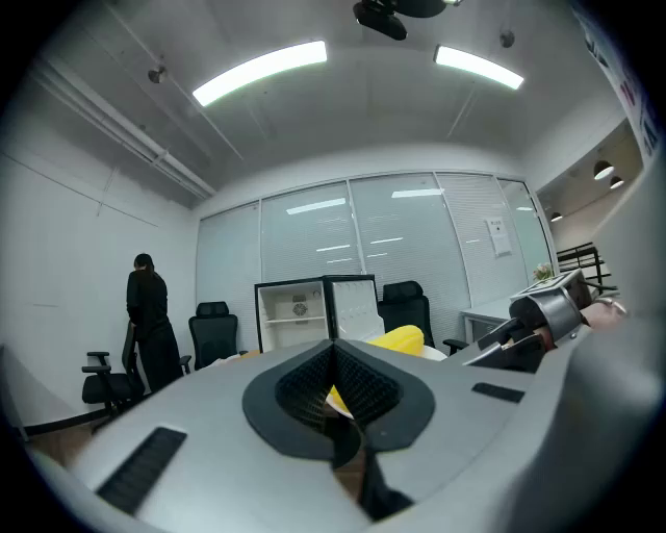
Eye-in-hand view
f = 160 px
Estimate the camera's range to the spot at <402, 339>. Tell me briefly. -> Somewhere near 15.4 centimetres.
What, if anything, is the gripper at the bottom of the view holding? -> The gripper does not appear to be holding anything.
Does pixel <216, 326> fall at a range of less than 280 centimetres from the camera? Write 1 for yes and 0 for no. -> 1
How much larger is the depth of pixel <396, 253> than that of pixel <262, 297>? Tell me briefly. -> Looks like 62.7 centimetres.
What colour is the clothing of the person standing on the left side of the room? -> Black
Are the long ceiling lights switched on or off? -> Switched on
